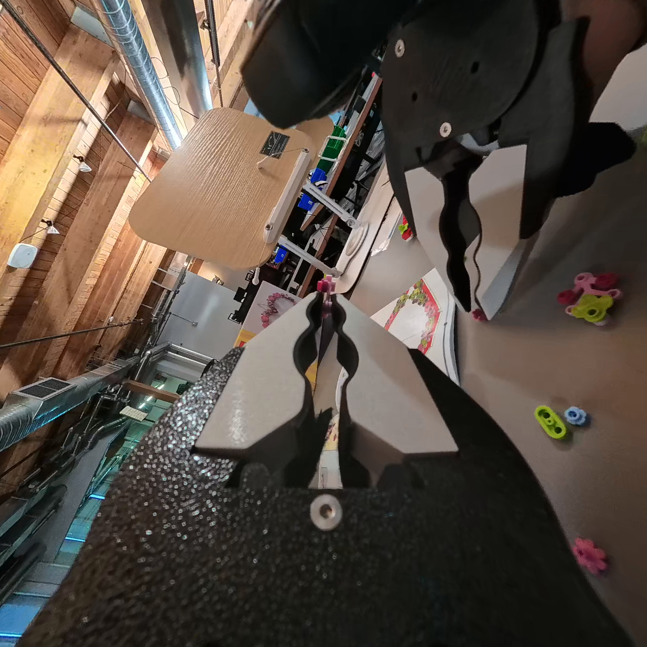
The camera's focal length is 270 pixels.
Question: Depth of the point at (15,294) minus depth of the point at (618,235) in m? Round it.
Answer: Around 3.18 m.

Question: Find the distance between the point at (464,380) and the point at (618,235). In m, please. Round it.
Answer: Around 0.11 m.

Question: Out of the point at (570,484) and the point at (464,380), which one is the farther away?
Answer: The point at (464,380).

Question: From where the camera sits, does the point at (65,4) lie nearer than the point at (467,342)? Answer yes or no.
Answer: No.

Question: Is the point at (19,52) nearer than 5.4 m to the camera or not? Answer yes or no.
Answer: Yes.

Question: Length of the straight line joining the point at (467,342) and the point at (15,294) in m? Round it.
Answer: Around 4.98 m.

Question: If you measured straight from the point at (570,484) to the point at (65,4) with a ruler, what would you get in m? Round it.
Answer: Around 4.49 m.

